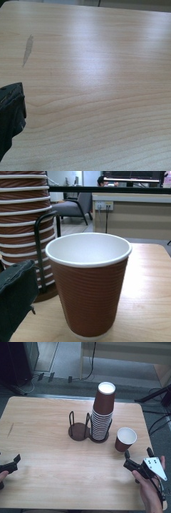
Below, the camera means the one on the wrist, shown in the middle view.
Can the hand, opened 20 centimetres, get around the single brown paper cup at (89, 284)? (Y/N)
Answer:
Y.
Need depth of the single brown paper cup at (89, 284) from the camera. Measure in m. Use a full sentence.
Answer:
Relative to the camera, the single brown paper cup at (89, 284) sits at a depth of 0.137 metres.
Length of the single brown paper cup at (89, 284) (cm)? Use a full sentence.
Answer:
Measured along its longest side, the single brown paper cup at (89, 284) is about 11.9 centimetres.
